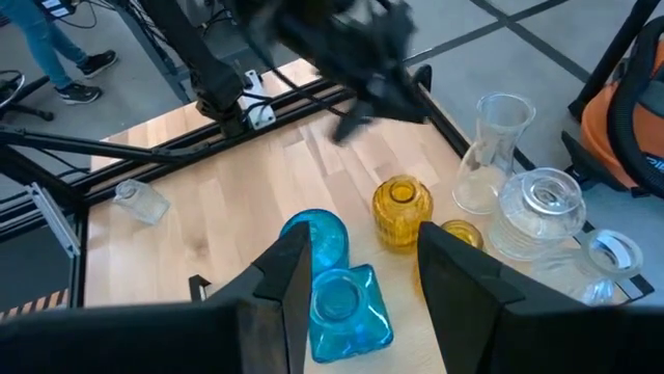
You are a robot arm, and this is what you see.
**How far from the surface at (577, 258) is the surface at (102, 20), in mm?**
About 3837 mm apart.

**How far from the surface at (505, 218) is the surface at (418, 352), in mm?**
About 154 mm apart.

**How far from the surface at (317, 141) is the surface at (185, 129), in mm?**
About 328 mm apart.

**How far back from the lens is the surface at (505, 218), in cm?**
31.0 cm from the camera.

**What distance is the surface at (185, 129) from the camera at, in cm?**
About 77.8 cm.

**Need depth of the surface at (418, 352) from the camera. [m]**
The surface at (418, 352) sits about 0.327 m away.

